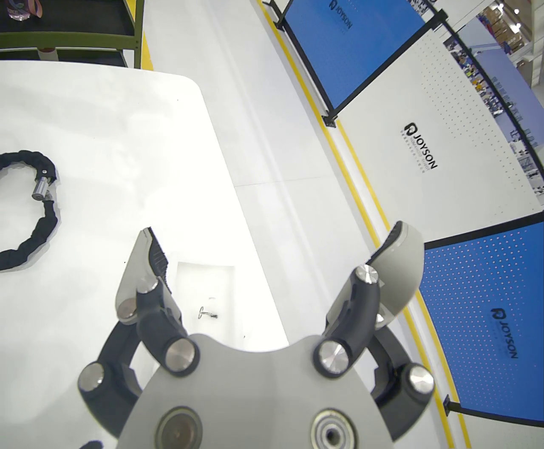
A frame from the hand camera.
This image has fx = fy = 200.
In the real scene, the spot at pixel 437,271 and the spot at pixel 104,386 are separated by 2.24 m, point to point.
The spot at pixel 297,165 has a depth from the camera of 1.65 m.
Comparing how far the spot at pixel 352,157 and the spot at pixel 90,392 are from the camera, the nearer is the spot at pixel 90,392.
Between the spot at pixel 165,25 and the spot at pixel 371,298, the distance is 2.23 m.
